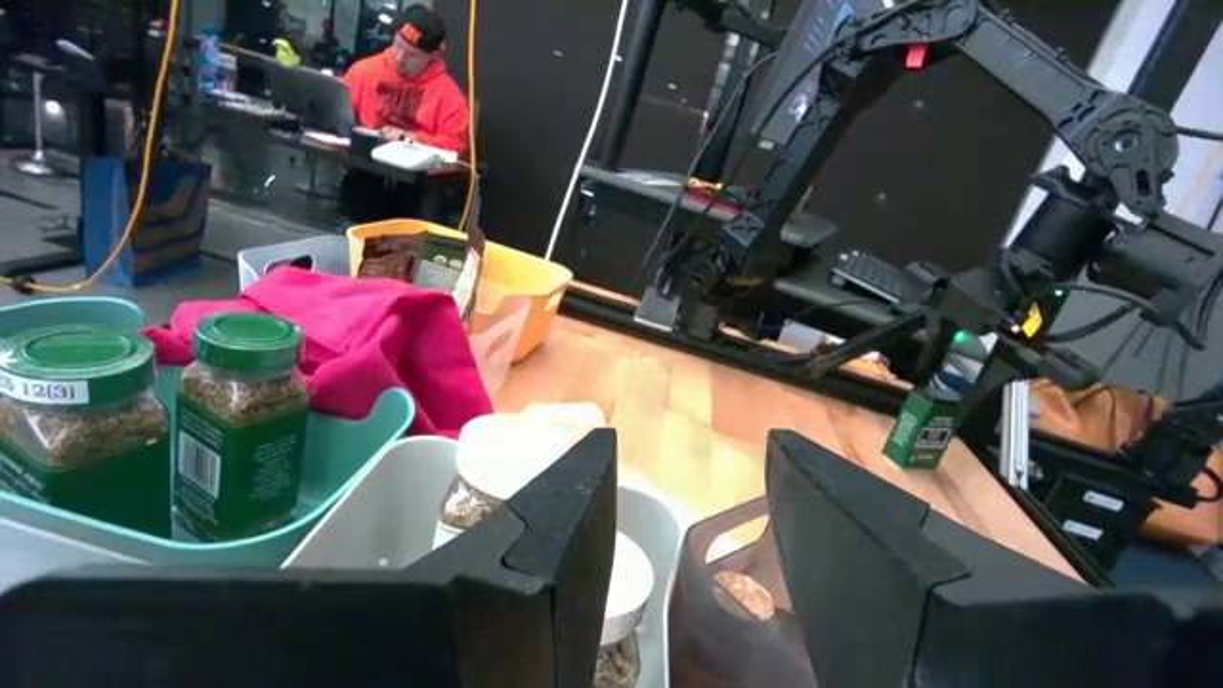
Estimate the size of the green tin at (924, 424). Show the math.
Actual size ~ 9.1 cm
Opposite edges: (905, 467), (940, 390)
Apparent size = sqrt((940 - 905)**2 + (467 - 390)**2) = 85 px
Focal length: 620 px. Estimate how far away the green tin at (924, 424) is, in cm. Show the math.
Depth = focal length * actual size / apparent size = 620 * 9.1 / 85 = 66.4 cm
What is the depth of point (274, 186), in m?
3.437
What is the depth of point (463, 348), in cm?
43.5
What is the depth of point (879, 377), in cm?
87.2
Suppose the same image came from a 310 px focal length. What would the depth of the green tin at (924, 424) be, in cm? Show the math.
Depth = focal length * actual size / apparent size = 310 * 9.1 / 85 = 33.2 cm
